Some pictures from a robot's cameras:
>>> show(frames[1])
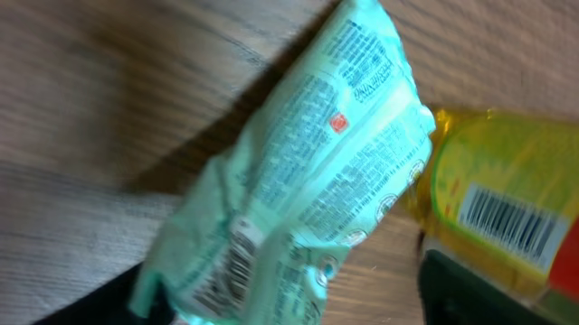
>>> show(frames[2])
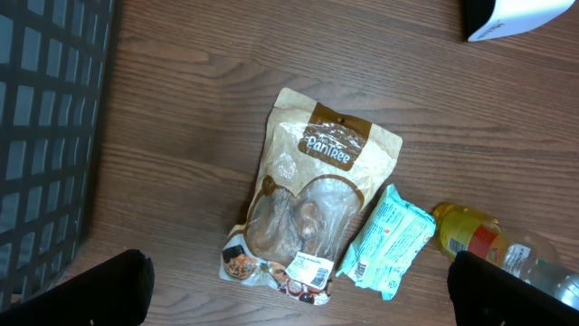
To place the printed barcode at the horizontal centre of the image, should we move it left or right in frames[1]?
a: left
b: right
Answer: a
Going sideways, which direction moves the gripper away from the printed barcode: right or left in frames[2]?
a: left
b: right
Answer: a
